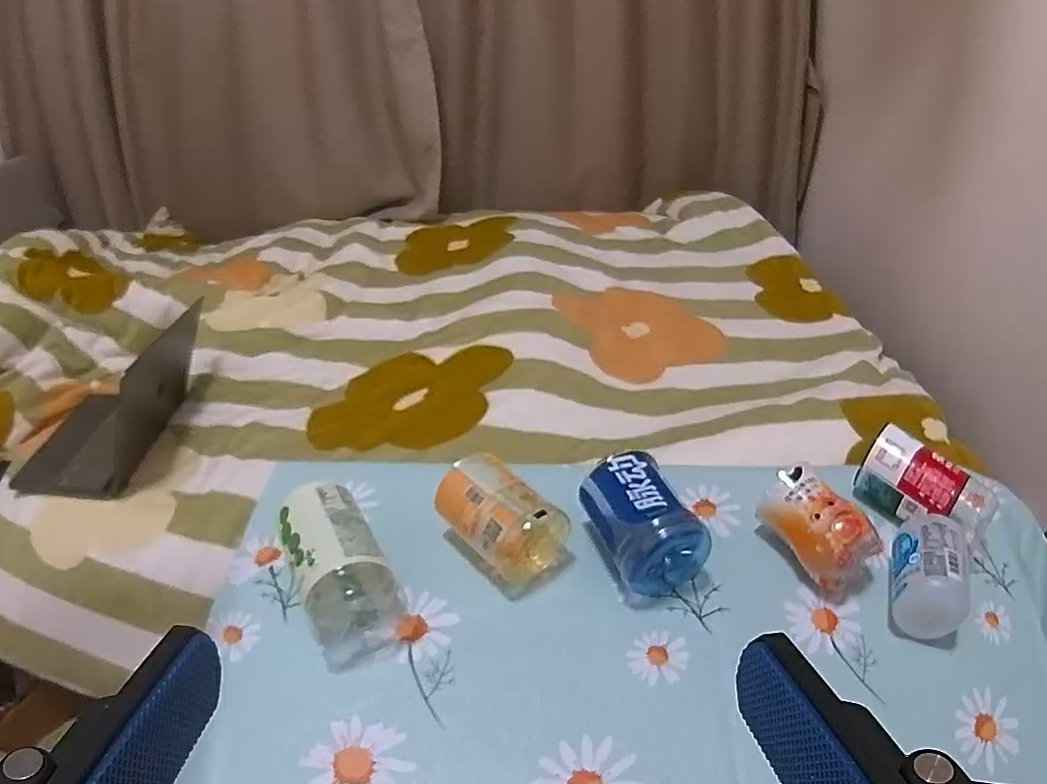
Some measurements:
In the image, should the open laptop at x=126, y=422 move up or down to reach the white cup at x=927, y=576? Answer in JSON.
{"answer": "down"}

Measured from the camera, is the red-label cup at x=923, y=485 closer or farther than the open laptop at x=126, y=422? Answer in JSON.
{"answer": "closer"}

For grasp planning: is the width of the blue cup at x=644, y=521 more than 2.9 centimeters? Answer in JSON.
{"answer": true}

